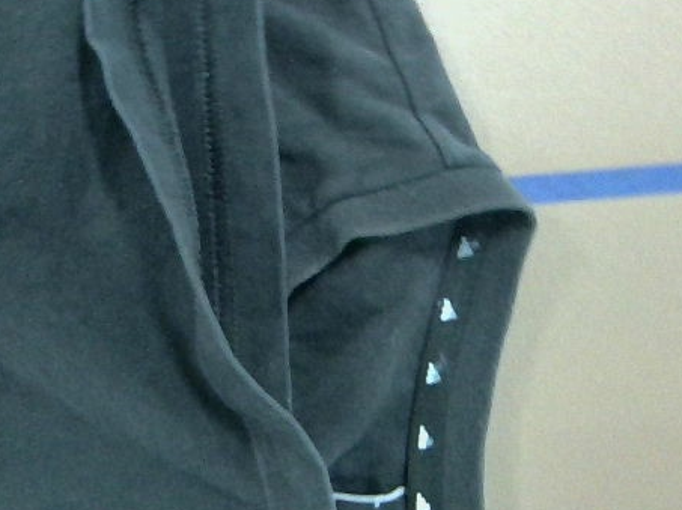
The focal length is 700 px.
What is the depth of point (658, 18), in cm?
23.3
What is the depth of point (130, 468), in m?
0.185
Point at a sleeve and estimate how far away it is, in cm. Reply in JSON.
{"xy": [410, 230], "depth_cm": 19.6}
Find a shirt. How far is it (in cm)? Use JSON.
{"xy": [152, 233], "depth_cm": 19.1}
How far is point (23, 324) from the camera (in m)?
0.185
